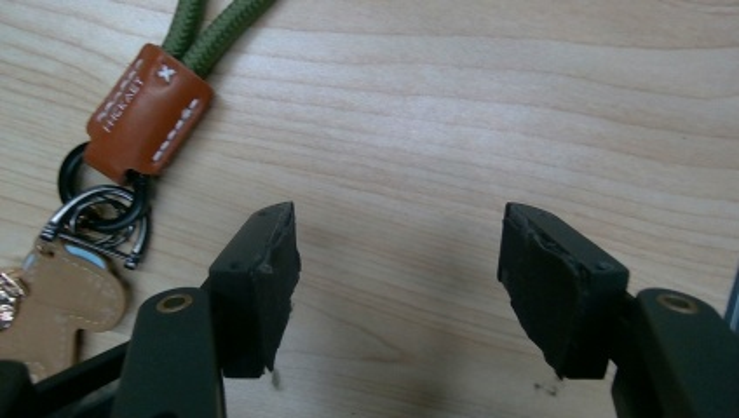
From where the picture was taken, the tan bear charm @ (67, 302) is about 11.4 cm away.
The range from the camera to the brown leather tag @ (150, 112) is 10.8 cm.
From the look of it, pixel (243, 310) is 6.7 cm from the camera.
In camera coordinates, pixel (650, 114) has a depth of 12.5 cm.
The camera depth at pixel (368, 134) is 12.1 cm.
The distance from the camera to pixel (396, 128) is 12.2 cm.
Pixel (304, 279) appears at a camera distance of 12.2 cm.
Measured from the camera, pixel (473, 33) is 12.2 cm away.
